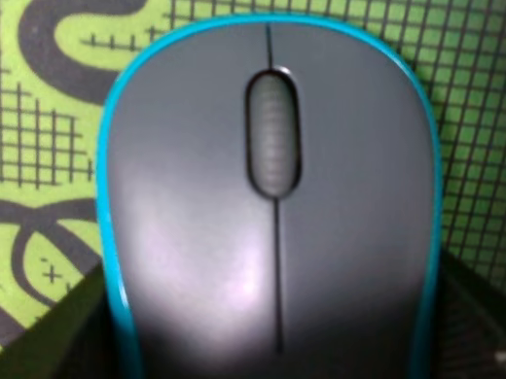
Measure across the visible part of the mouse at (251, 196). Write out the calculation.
True size ≈ 5.8 cm
Edges: (96, 196), (441, 196)
Size in pixels = 441 - 96 = 345 px
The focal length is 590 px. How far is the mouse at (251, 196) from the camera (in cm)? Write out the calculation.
Depth = focal length × true size / size in pixels = 590 × 5.8 / 345 = 9.9 cm
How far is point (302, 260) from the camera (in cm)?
9.1
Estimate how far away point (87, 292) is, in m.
0.103
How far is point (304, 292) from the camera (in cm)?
9.1
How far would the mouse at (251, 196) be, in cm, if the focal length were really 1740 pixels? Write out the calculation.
Depth = focal length × true size / size in pixels = 1740 × 5.8 / 345 = 29.3 cm
